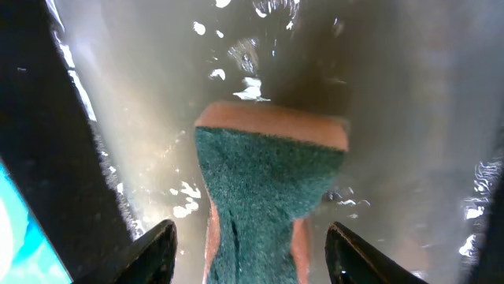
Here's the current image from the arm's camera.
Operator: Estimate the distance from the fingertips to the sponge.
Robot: About 3.4 cm
